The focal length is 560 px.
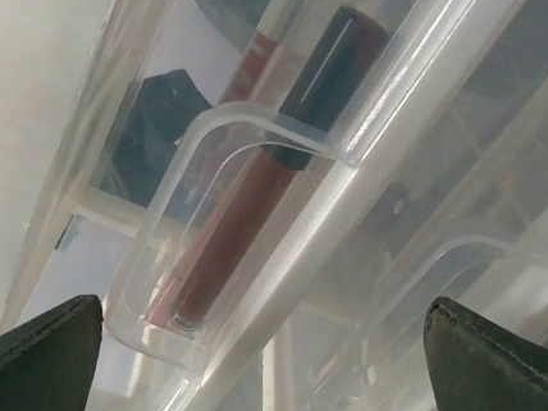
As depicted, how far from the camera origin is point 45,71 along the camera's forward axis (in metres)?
0.125

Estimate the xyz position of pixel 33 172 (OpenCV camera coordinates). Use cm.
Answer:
(-5.8, -0.8, 13.3)

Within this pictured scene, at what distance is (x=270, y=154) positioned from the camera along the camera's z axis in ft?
0.474

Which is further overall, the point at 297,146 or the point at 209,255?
the point at 209,255

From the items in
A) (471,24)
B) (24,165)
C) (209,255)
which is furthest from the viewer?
(209,255)

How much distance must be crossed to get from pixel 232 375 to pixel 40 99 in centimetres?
8.9

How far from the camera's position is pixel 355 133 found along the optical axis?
123 mm

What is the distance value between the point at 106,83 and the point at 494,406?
11.2cm

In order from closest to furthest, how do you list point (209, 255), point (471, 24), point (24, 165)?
point (471, 24)
point (24, 165)
point (209, 255)

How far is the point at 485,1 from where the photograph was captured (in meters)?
0.104

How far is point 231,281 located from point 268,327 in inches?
0.87

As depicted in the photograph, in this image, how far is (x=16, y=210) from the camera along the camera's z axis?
0.449 feet

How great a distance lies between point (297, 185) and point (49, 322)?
67 millimetres

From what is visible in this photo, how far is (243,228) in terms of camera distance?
0.154m

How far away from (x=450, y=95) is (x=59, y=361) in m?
0.100

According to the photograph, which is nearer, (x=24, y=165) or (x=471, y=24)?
(x=471, y=24)

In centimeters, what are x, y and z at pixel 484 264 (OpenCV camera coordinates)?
(5.9, 1.7, 15.5)

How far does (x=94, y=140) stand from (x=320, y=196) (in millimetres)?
64

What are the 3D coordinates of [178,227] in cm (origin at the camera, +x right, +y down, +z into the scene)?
(-2.7, 0.6, 15.4)

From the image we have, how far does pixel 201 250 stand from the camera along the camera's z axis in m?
0.157

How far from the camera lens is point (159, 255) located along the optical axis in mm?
158

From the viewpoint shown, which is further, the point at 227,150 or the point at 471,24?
the point at 227,150

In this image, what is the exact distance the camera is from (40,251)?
15.2 centimetres
